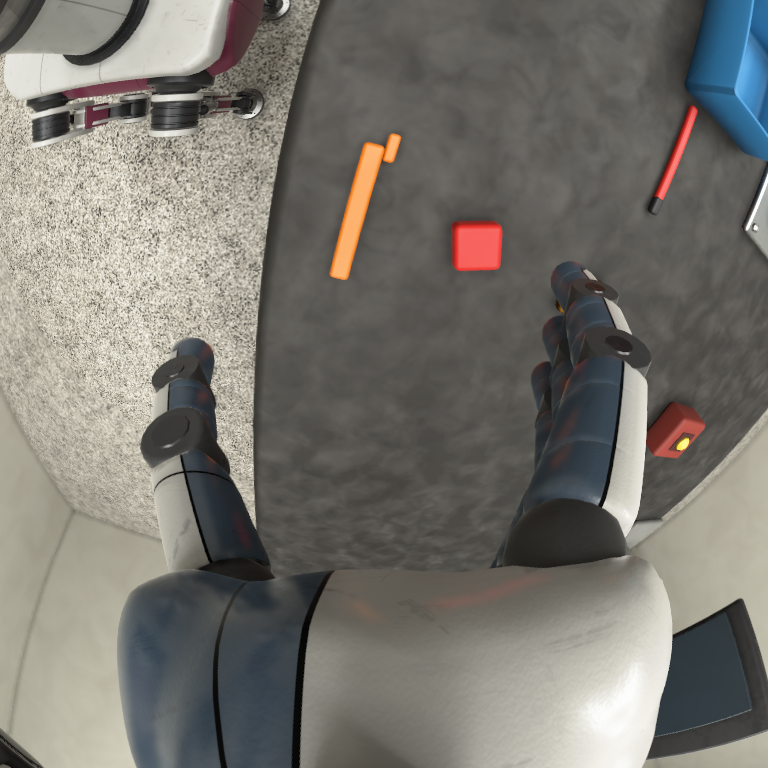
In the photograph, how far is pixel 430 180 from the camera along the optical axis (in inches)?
10.80

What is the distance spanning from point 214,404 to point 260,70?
1.090 metres

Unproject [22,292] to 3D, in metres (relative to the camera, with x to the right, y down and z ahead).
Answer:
(-1.682, -0.426, 1.014)

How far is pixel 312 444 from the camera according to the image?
48.5 cm

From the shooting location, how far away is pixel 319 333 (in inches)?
14.65

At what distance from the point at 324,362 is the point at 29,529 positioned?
10.309ft

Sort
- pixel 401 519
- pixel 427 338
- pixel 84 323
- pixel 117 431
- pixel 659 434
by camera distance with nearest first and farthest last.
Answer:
pixel 427 338 < pixel 659 434 < pixel 401 519 < pixel 84 323 < pixel 117 431

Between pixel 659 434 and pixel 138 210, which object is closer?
pixel 659 434

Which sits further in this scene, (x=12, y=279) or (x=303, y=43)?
(x=12, y=279)

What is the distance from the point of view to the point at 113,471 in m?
1.842

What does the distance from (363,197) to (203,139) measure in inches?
37.07

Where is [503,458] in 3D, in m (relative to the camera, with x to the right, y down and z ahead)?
(0.184, 0.115, 0.521)

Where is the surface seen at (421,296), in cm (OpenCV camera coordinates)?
(3.7, -8.7, 34.8)

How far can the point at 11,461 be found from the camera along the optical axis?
1.473 meters

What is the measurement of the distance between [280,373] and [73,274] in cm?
136.2

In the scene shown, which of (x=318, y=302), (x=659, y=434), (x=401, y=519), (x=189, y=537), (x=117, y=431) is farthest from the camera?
(x=117, y=431)

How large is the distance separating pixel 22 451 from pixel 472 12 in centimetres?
313.9

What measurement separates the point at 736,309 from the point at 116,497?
126.20 inches

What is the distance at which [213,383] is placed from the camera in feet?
4.602

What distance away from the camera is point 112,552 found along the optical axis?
2.183m

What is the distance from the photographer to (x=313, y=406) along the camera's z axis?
439mm

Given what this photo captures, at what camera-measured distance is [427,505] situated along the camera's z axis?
23.56 inches

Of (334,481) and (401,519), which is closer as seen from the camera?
(334,481)
